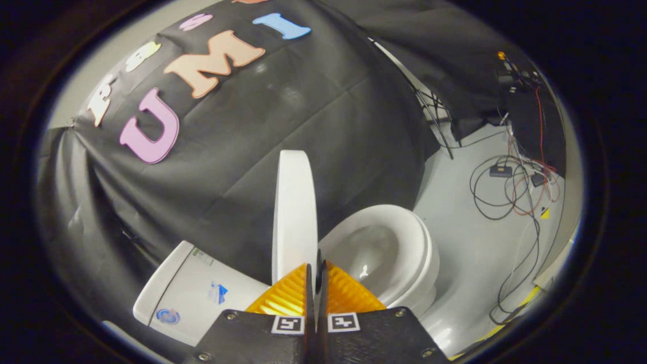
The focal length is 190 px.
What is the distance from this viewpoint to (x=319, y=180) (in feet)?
2.386

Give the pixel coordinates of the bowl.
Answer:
(385, 249)

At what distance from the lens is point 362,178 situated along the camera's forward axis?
2.478ft

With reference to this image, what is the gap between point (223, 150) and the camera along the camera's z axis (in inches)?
24.86

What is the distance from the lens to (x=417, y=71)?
738 millimetres

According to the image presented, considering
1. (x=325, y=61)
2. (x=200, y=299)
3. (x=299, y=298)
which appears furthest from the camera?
(x=325, y=61)

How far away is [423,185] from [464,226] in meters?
0.413

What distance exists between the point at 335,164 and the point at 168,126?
0.730 meters

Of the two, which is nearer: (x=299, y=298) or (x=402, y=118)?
(x=299, y=298)

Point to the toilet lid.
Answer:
(294, 209)

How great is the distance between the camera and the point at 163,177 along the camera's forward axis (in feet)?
1.861

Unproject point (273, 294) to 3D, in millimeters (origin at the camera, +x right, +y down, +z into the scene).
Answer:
(-29, 74, 87)

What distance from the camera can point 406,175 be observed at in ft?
2.671

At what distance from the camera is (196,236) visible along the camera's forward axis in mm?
641

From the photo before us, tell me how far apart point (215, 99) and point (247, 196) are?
470mm

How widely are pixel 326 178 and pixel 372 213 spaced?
33.6cm

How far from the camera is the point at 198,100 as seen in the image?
55.4 cm

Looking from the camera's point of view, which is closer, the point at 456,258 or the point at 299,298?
the point at 299,298

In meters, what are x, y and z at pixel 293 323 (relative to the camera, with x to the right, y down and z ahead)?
(-0.012, 0.068, 0.056)
